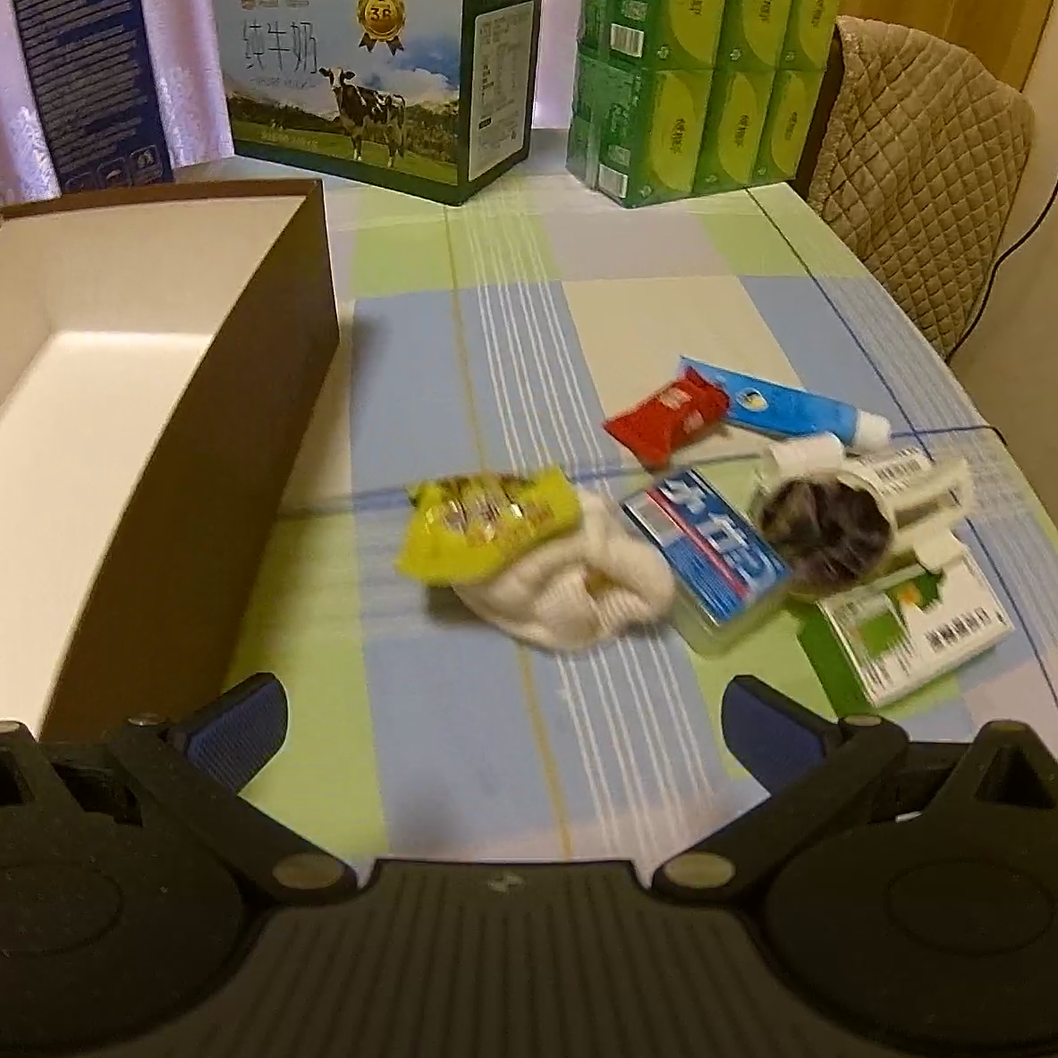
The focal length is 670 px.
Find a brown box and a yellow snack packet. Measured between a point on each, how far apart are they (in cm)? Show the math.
Brown box: pixel (47, 478), depth ≈ 33.5 cm
Yellow snack packet: pixel (469, 527), depth ≈ 27.7 cm
Gap across the image ≈ 26.3 cm
Depth gap = 33.5 − 27.7 = 5.8 cm
Straight-line distance = √(gap across the image² + depth gap²) = √(26.3² + 5.8²) = 26.9 cm
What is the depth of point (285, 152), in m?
0.541
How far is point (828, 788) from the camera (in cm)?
7.5
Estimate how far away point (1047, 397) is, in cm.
72.6
